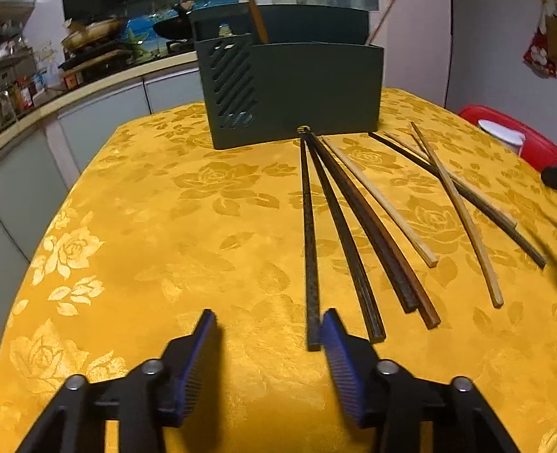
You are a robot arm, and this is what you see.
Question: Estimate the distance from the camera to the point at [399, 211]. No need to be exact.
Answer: 193 millimetres.

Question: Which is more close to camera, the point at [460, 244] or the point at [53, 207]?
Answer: The point at [460, 244].

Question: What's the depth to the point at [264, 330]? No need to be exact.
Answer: 125 millimetres.

